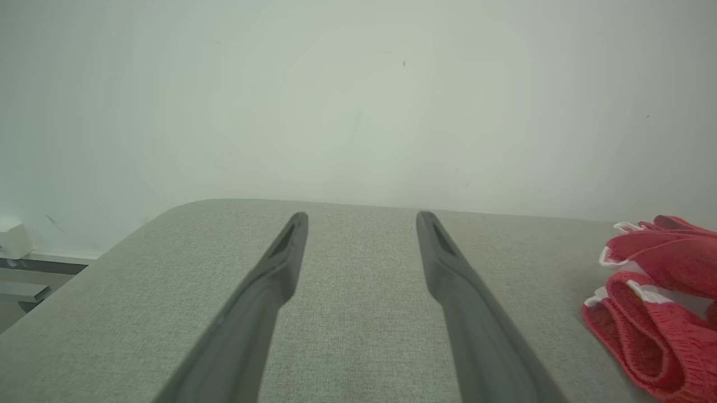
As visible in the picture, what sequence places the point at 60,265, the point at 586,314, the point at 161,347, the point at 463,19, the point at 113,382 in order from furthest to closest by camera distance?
the point at 60,265
the point at 463,19
the point at 586,314
the point at 161,347
the point at 113,382

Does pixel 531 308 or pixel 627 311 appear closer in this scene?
pixel 627 311

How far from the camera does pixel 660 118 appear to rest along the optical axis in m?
0.58

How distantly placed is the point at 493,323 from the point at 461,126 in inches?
23.33

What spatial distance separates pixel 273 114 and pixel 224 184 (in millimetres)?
203

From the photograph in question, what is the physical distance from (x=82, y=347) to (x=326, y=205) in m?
0.34

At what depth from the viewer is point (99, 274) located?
0.30m

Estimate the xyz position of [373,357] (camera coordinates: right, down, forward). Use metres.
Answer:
(0.012, 0.119, 0.222)

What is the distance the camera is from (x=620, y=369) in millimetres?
221

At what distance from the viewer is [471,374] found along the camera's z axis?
6.4 cm

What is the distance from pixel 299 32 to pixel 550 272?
574 millimetres

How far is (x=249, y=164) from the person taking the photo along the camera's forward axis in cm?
61.2

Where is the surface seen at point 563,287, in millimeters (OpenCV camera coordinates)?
(235, 85, 305)

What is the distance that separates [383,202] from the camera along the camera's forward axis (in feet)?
2.15

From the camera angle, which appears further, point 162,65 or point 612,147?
point 612,147

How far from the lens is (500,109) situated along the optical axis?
571 mm

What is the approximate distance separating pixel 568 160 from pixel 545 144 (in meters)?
0.08

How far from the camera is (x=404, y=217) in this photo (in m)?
0.44

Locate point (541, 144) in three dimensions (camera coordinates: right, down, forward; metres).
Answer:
(0.412, -0.155, 0.603)

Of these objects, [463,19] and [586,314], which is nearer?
[586,314]

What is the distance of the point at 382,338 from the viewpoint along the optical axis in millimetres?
237

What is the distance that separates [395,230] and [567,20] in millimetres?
544

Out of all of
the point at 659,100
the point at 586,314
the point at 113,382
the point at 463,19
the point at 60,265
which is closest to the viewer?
the point at 113,382
